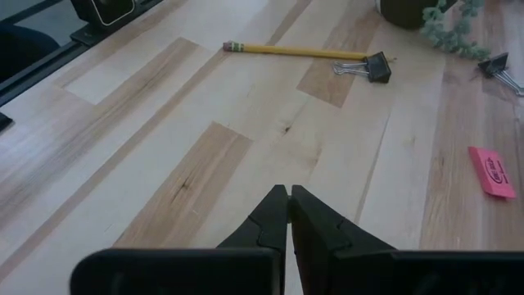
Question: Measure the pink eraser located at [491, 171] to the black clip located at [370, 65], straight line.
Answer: 14.3 centimetres

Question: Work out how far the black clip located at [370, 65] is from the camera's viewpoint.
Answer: 27.5 centimetres

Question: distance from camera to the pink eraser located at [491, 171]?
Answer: 22.2 centimetres

